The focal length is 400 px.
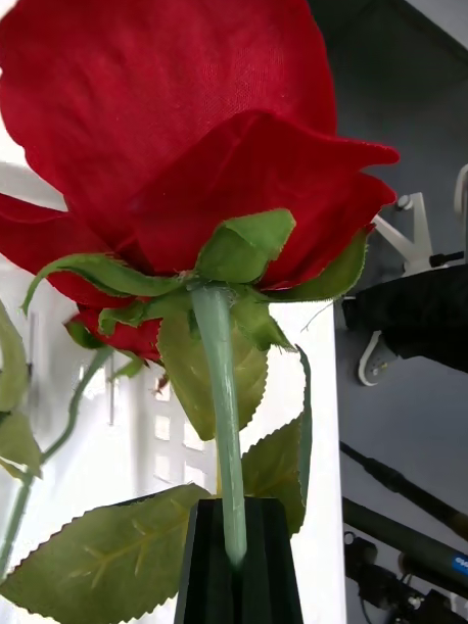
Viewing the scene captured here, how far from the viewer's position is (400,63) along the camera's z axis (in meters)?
1.920

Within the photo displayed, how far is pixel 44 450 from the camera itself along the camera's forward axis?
0.246 meters

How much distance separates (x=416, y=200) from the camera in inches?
68.36

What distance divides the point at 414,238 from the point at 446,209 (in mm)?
443

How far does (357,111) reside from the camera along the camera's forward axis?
66.62 inches

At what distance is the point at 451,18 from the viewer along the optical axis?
2053mm

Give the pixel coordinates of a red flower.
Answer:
[185,116]

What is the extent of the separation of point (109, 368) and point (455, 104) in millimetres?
2574

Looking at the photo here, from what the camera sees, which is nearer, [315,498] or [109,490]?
[109,490]

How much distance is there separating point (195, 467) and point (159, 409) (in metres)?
0.051

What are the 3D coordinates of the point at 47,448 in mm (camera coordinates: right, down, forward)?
(-116, 85, 247)

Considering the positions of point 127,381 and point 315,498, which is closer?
point 127,381

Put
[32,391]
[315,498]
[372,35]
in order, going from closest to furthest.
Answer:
[32,391] < [315,498] < [372,35]

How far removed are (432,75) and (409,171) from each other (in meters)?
0.674

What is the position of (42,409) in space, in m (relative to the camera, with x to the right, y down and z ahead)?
(-0.120, 0.061, 0.249)

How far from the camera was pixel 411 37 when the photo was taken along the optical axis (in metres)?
2.002

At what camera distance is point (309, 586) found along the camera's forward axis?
0.359 meters

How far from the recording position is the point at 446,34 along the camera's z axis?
7.000 feet
